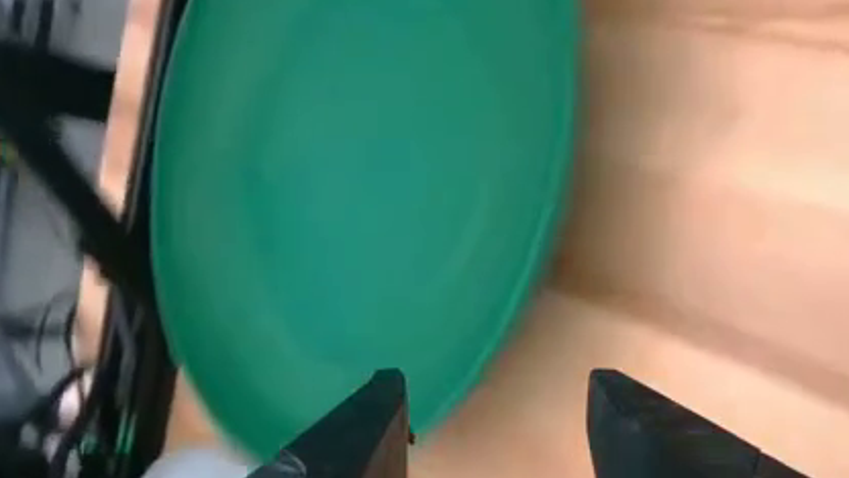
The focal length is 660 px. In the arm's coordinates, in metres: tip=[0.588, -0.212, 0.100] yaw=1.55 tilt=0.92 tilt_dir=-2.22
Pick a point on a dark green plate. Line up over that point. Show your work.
Dark green plate: pixel (366, 168)
Spot straight below the gripper: (744, 390)
Error right in the picture ≈ -0.144 m
Error up in the picture ≈ 0.090 m
Picture right, in the arm's axes = (cos(yaw), sin(yaw)) = (cos(1.55), sin(1.55)) = (0.021, 1.000)
Picture up, in the arm's axes = (-sin(yaw), cos(yaw)) = (-1.000, 0.021)
Move = error right · picture right + error up · picture up = -0.144 · (0.021, 1.000) + 0.090 · (-1.000, 0.021) = (-0.093, -0.142) m
Goal = tip + move = (0.588, -0.212) + (-0.093, -0.142) = (0.495, -0.354) m
Length of the move = √((-0.093)² + (-0.142)²) = 0.170 m
Lined up before the move (within 0.02 m)? 0.170 ≥ 0.02, so no
